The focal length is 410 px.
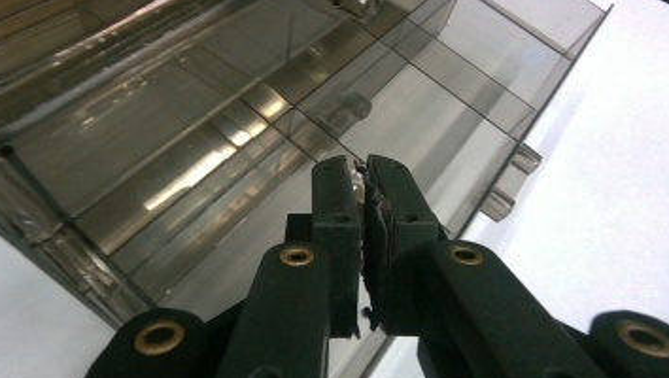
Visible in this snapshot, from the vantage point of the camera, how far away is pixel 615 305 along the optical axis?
0.608ft

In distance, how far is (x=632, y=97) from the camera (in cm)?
26.0

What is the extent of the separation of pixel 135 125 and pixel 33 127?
0.87 inches

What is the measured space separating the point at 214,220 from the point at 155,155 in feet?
0.249

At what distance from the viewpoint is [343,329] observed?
0.079 metres

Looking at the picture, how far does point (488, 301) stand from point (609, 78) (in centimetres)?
26.9

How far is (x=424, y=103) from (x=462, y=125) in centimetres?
2.4

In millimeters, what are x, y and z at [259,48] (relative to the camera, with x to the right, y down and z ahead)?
(-19, -36, 104)

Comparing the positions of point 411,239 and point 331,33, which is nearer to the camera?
point 411,239

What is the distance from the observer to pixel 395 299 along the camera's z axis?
8.2cm

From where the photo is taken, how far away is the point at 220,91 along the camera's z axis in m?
0.102

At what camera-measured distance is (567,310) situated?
180 mm

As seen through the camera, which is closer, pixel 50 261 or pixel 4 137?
pixel 4 137

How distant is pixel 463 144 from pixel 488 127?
21 mm

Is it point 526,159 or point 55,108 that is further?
point 526,159

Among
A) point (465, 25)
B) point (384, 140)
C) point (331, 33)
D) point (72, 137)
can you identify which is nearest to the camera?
point (72, 137)

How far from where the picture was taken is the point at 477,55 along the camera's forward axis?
254mm

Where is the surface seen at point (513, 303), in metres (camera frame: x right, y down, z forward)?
(0.026, 0.017, 0.062)

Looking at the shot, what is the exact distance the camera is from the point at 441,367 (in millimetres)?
73

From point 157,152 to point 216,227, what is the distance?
77 millimetres

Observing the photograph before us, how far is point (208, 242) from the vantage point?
0.538 feet

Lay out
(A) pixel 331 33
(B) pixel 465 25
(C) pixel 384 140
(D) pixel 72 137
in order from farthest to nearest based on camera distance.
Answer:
(B) pixel 465 25, (C) pixel 384 140, (A) pixel 331 33, (D) pixel 72 137

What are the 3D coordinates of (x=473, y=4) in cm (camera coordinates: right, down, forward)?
(9.5, -12.6, 28.1)
